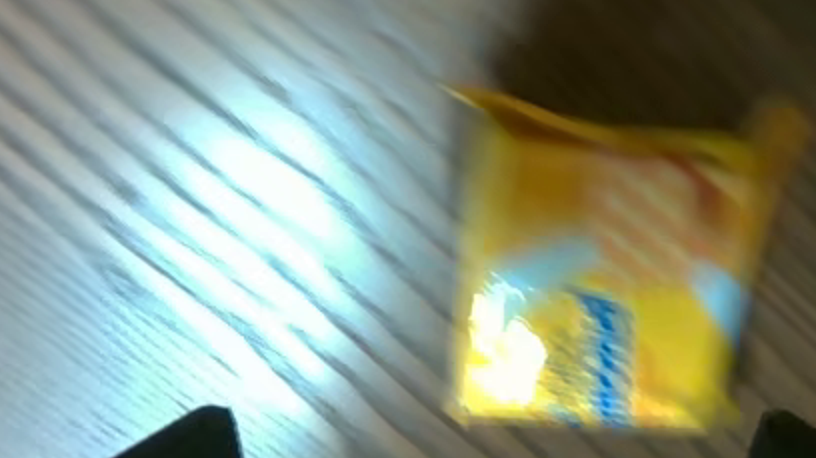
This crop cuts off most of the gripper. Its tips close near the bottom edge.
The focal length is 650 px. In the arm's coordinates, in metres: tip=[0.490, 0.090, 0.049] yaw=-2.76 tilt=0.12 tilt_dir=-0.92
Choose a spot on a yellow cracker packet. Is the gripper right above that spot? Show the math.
Yellow cracker packet: pixel (619, 213)
Spot straight below the gripper: (489, 331)
Gap right in the image ~ 0.022 m
Gap up in the image ~ 0.026 m
Image right, in the arm's axes = (cos(yaw), sin(yaw)) = (cos(-2.76), sin(-2.76)) = (-0.928, -0.372)
Image up, in the arm's axes = (-sin(yaw), cos(yaw)) = (0.372, -0.928)
Move = gap right * image right + gap up * image up = 0.022 * (-0.928, -0.372) + 0.026 * (0.372, -0.928) = (-0.011, -0.032) m
Goal = tip + move = (0.490, 0.090) + (-0.011, -0.032) = (0.479, 0.058) m
Length of the move = sqrt((-0.011)**2 + (-0.032)**2) = 0.034 m
Lined up (within 0.02 m)? 0.034 >= 0.02, so no
